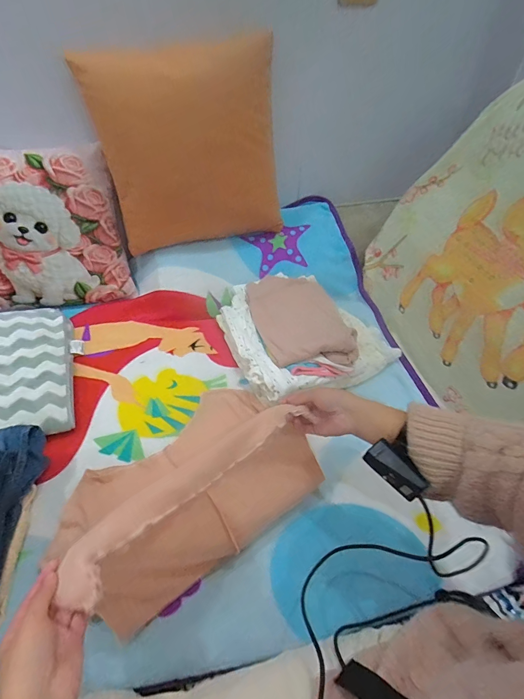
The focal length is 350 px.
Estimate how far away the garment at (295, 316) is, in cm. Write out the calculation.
Edges: (256, 329), (353, 329)
Physical size ≈ 22.4 cm
Size in the image = 353 − 256 = 97 px
Depth = focal length × physical size ÷ size in the image = 350 × 22.4 ÷ 97 = 80.8 cm
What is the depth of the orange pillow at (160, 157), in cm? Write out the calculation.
Edges: (168, 46), (190, 242)
Physical size ≈ 43.5 cm
Size in the image = √((190 − 168)² + (242 − 46)²) = 197 px
Depth = focal length × physical size ÷ size in the image = 350 × 43.5 ÷ 197 = 77.3 cm
